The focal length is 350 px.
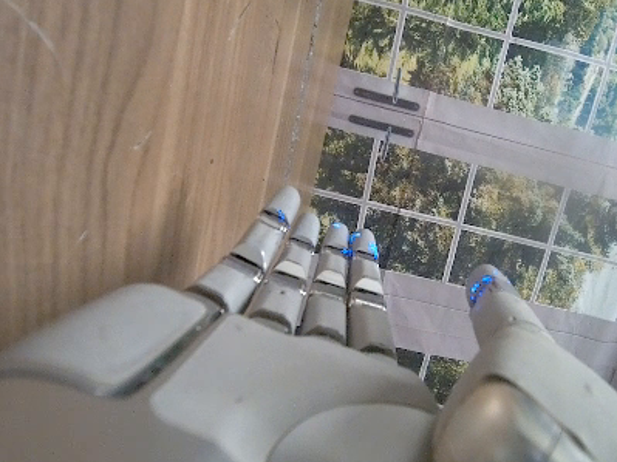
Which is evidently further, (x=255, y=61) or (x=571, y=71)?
(x=571, y=71)

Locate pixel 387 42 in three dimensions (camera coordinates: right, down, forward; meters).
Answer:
(0.152, -0.325, 0.654)

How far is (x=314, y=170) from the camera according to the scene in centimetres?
66.7

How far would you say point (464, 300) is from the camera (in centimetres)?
69.5

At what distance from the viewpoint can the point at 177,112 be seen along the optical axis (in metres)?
0.189

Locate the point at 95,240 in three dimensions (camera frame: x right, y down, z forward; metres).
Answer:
(-0.080, 0.004, 0.154)

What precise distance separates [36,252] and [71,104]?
0.148 ft

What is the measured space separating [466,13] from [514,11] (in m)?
0.089

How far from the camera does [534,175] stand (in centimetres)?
63.5

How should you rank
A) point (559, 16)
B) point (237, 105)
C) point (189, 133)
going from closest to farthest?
point (189, 133) < point (237, 105) < point (559, 16)

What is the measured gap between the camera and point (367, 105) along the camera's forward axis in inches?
26.56

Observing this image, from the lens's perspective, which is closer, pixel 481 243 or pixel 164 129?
pixel 164 129

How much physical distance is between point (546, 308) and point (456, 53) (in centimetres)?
52.6

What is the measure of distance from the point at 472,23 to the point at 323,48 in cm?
33.8

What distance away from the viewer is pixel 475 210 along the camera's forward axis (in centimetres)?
66.6

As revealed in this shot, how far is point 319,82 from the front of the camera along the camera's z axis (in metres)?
0.510

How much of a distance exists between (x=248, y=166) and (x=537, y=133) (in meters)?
0.604

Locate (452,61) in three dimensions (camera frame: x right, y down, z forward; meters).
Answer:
(0.275, -0.298, 0.636)

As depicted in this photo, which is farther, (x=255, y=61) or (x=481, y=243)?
(x=481, y=243)

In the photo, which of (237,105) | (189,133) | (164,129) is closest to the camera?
(164,129)

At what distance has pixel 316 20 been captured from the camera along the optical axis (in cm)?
41.4

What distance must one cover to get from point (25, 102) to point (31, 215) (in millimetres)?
31

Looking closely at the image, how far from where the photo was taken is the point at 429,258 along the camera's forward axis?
2.282 ft
